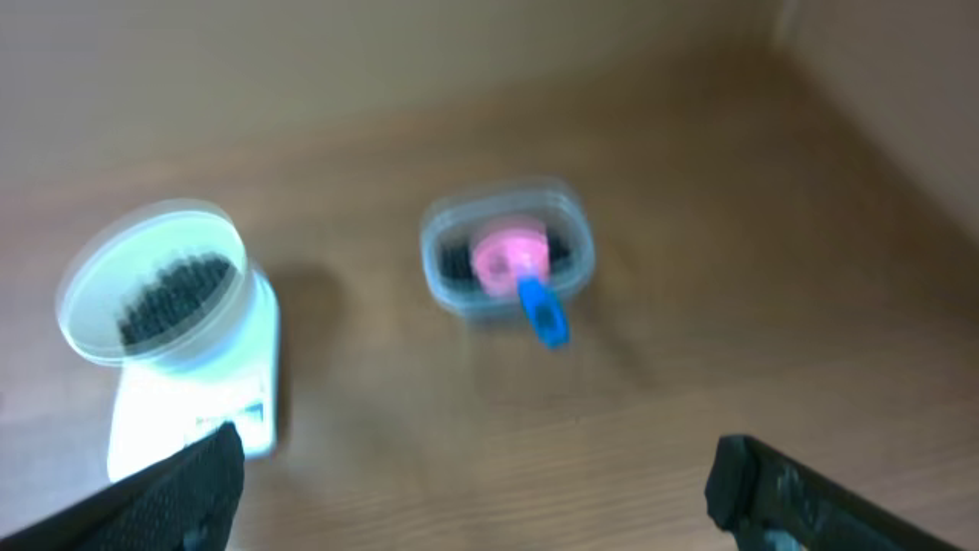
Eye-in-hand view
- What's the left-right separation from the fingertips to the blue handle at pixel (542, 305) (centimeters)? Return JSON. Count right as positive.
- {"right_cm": 4.7}
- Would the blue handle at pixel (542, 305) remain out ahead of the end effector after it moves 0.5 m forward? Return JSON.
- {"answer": false}
